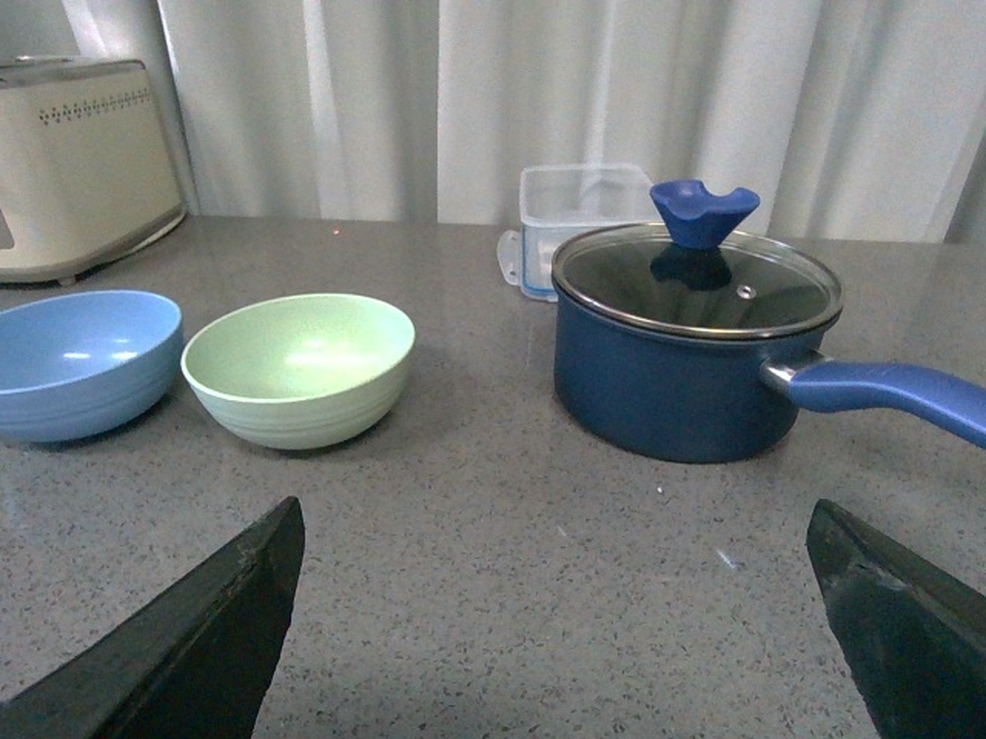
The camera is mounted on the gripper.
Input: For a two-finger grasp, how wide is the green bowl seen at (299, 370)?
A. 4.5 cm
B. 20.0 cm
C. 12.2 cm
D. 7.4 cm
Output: C
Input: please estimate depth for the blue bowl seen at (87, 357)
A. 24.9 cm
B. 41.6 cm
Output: B
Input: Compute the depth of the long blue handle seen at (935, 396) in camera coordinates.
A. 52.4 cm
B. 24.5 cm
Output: B
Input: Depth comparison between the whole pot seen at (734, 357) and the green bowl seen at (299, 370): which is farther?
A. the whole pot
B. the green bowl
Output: B
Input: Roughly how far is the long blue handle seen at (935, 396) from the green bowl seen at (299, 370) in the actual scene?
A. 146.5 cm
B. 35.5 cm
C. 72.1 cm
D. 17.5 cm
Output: B
